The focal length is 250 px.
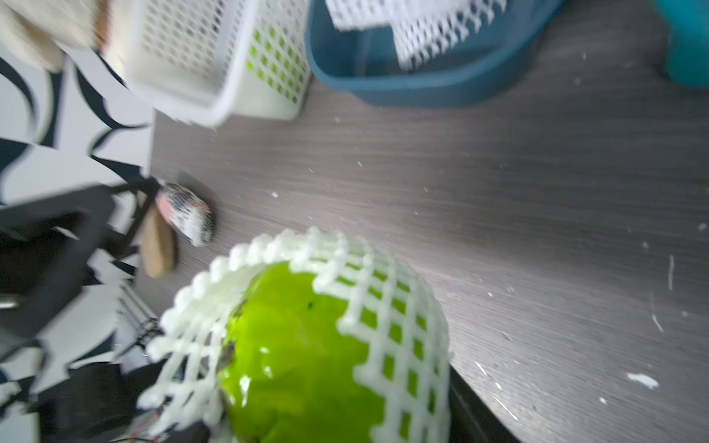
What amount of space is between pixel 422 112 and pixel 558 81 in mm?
87

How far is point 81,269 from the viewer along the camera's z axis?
138 millimetres

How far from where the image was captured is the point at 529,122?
168mm

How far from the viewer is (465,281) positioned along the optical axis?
7.39 inches

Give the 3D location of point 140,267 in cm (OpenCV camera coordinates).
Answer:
(-45.7, 9.4, 56.1)

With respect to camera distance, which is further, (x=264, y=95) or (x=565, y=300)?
(x=264, y=95)

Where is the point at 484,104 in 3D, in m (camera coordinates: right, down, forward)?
(0.106, -0.083, 0.184)

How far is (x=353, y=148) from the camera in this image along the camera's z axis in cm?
25.0

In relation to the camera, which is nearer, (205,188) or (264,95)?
(264,95)

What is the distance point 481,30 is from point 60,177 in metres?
0.714

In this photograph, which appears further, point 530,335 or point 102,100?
point 102,100

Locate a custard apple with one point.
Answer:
(299,352)

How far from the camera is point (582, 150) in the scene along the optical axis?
0.501 feet

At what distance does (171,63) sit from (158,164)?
0.890ft

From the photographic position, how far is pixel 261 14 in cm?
18.2

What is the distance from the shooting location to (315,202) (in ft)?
0.908

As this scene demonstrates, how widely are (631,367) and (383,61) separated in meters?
0.261

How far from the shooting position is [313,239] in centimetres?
7.5
